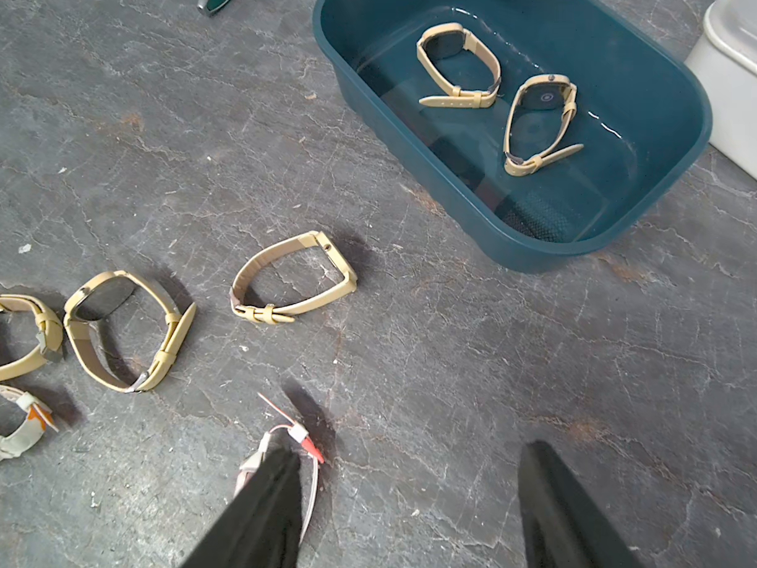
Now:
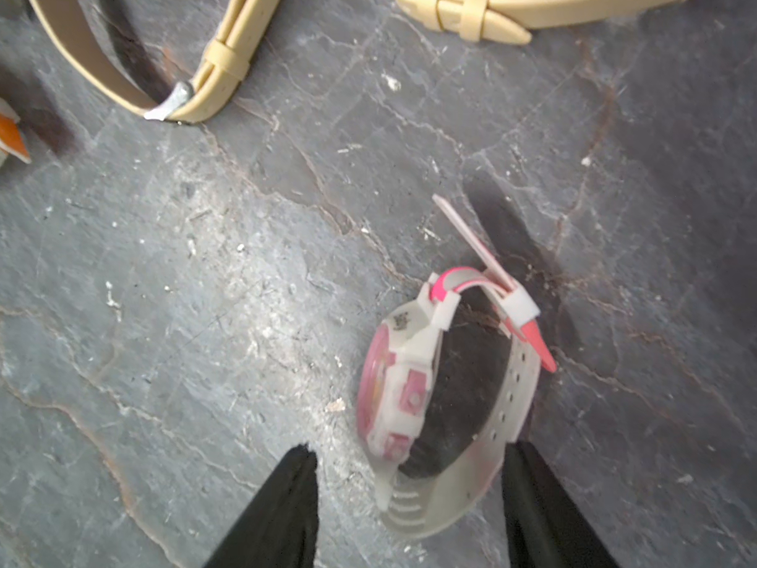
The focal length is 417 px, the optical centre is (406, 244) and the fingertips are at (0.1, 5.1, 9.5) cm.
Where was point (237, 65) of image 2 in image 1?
[169, 358]
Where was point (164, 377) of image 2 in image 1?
[122, 544]
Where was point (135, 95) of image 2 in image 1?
[118, 383]
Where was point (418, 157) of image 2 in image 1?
[259, 379]
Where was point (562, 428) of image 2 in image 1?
[348, 502]
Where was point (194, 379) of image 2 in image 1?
[141, 539]
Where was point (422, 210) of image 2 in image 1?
[263, 404]
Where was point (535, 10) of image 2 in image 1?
[293, 309]
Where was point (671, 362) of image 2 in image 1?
[393, 448]
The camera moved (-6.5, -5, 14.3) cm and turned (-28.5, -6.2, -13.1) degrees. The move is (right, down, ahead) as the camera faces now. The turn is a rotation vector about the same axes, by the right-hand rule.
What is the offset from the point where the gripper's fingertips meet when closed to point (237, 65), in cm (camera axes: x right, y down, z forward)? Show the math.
Same point in image 1: (169, 358)
Lens distortion: small, but non-square pixels can throw off triangulation
Depth by eye ≈ 10.9 cm
Right of the camera ≈ -4.4 cm
Down from the camera ≈ -4.4 cm
From the fingertips = (right, down, depth) - fingertips = (-4.4, -4.4, 10.9) - (0.1, 5.1, 9.5) = (-4.5, -9.5, 1.4) cm
Between the fingers? no
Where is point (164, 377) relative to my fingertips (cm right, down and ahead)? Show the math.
Same point in image 1: (122, 544)
Lens distortion: small, but non-square pixels can throw off triangulation
Depth by eye ≈ 12.7 cm
Right of the camera ≈ -7.4 cm
Down from the camera ≈ 3.8 cm
From the fingertips = (right, down, depth) - fingertips = (-7.4, 3.8, 12.7) - (0.1, 5.1, 9.5) = (-7.5, -1.3, 3.2) cm
Between the fingers? no
